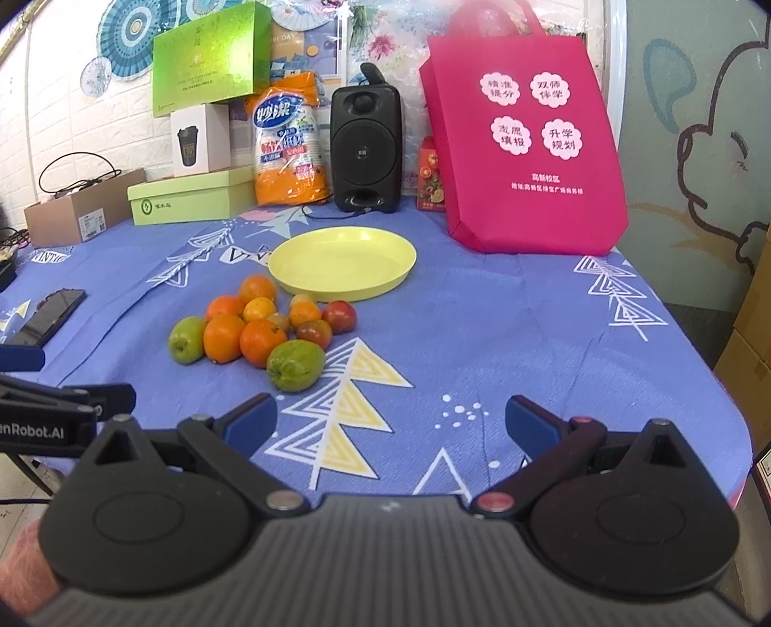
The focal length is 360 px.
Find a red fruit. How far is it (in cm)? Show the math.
Location: (341, 314)
Edge pixels: (329, 303), (351, 330)
Apparent span = sqrt((351 - 329)^2 + (330 - 303)^2) = 35 px
True span ≈ 3.4 cm
Depth = focal length * true span / apparent span = 360 * 3.4 / 35 = 35.0 cm
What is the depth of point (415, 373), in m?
0.296
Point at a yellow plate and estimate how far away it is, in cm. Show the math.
Location: (349, 264)
Edge pixels: (268, 265), (414, 262)
Apparent span = sqrt((414 - 268)^2 + (265 - 262)^2) = 146 px
True span ≈ 19.1 cm
Depth = focal length * true span / apparent span = 360 * 19.1 / 146 = 47.1 cm
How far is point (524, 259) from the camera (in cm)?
50.4
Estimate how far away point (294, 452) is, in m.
0.220
